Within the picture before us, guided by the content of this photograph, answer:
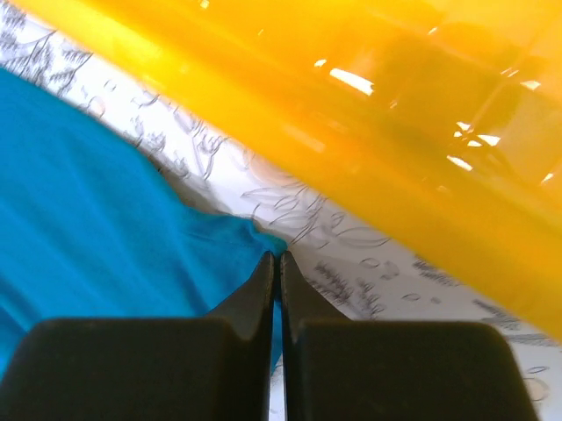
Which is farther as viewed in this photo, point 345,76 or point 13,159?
point 13,159

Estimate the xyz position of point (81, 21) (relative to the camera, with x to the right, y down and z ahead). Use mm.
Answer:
(-47, -46, 81)

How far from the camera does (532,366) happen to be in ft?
0.432

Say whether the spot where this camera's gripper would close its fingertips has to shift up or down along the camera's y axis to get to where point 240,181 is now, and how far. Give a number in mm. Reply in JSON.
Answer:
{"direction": "up", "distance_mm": 34}

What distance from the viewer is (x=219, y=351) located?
0.116 feet

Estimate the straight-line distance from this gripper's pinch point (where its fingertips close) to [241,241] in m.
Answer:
0.019

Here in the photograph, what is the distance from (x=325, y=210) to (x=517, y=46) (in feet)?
0.271

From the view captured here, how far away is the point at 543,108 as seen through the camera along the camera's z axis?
0.107 metres

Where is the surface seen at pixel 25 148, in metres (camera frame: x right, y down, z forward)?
(-0.137, -0.035, 0.182)

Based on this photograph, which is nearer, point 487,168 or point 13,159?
point 487,168

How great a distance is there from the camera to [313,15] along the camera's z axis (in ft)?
0.396

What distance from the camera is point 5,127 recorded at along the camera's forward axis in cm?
18.1

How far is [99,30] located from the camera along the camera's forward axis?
3.16 inches

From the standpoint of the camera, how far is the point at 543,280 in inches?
2.58

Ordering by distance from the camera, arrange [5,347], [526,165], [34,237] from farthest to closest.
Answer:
[5,347]
[34,237]
[526,165]

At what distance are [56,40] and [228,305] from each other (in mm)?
158

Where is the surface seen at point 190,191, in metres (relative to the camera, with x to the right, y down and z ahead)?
(-0.042, -0.011, 0.160)

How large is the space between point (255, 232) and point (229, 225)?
13mm

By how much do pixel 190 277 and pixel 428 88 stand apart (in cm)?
13.2

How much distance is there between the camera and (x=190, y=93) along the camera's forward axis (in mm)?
78

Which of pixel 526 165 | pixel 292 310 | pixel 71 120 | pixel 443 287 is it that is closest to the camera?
pixel 292 310

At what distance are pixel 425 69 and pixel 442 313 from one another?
0.093 m

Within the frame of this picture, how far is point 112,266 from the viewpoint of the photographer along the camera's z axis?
0.185m

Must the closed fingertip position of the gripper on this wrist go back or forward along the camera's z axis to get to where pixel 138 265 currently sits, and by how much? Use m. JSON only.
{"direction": "forward", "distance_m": 0.027}

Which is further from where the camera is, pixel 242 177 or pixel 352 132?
pixel 242 177

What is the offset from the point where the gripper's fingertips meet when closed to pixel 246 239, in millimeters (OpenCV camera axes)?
(-14, -8, 5)

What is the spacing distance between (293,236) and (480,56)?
0.093 metres
